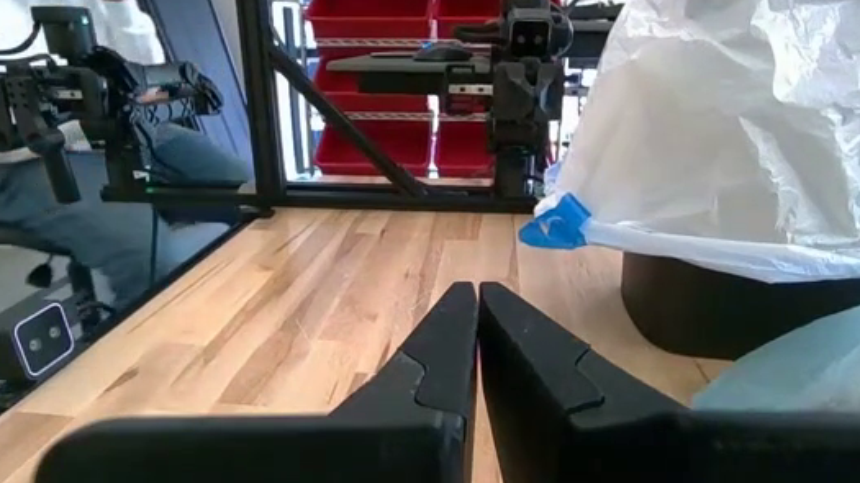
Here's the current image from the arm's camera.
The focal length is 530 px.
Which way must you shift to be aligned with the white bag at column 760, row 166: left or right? right
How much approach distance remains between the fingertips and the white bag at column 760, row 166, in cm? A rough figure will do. about 21 centimeters
